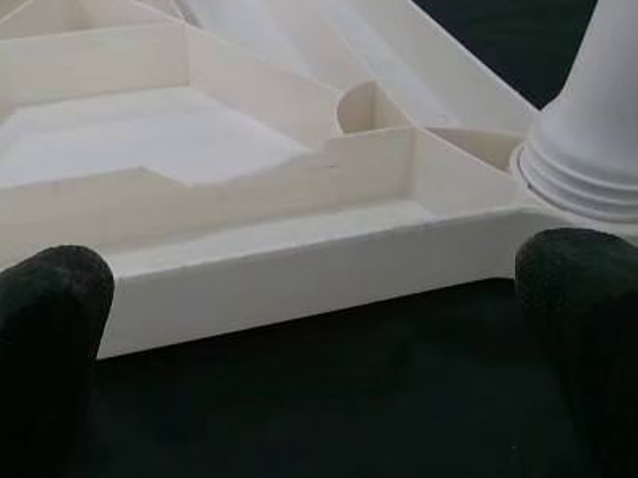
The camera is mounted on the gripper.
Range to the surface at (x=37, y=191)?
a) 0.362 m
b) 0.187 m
b
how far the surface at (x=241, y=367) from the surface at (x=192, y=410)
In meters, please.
0.020 m
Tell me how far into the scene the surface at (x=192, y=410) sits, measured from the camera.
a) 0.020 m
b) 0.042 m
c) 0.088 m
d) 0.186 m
d
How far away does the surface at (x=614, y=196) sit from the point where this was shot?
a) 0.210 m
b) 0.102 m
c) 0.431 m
a
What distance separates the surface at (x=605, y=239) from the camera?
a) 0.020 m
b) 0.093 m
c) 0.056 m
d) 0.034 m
b
